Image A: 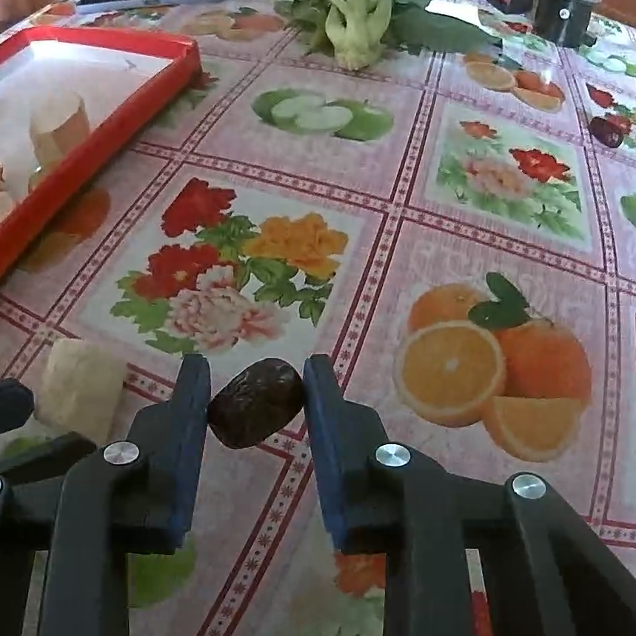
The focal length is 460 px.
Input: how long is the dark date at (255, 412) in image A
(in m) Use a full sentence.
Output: A ruler laid along the dark date at (255, 412) in image A would read about 0.027 m.
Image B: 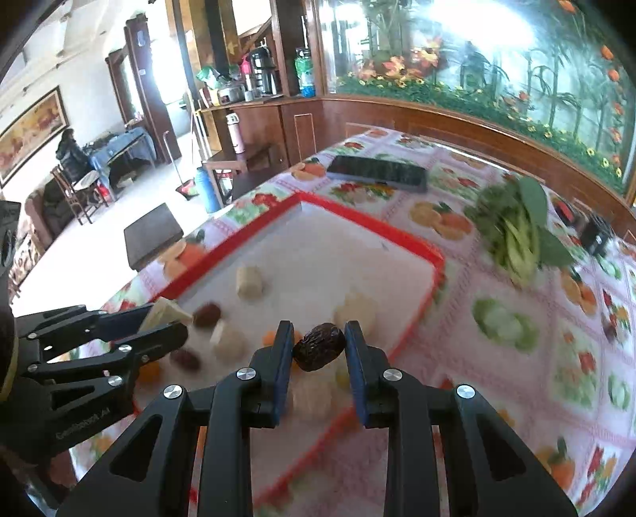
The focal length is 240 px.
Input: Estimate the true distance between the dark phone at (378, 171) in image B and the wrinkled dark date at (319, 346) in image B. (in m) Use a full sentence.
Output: The vector from the dark phone at (378, 171) in image B to the wrinkled dark date at (319, 346) in image B has a length of 0.333 m.
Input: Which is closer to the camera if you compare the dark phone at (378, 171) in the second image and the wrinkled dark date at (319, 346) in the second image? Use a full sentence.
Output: Between the dark phone at (378, 171) in the second image and the wrinkled dark date at (319, 346) in the second image, the lens is nearest to the wrinkled dark date.
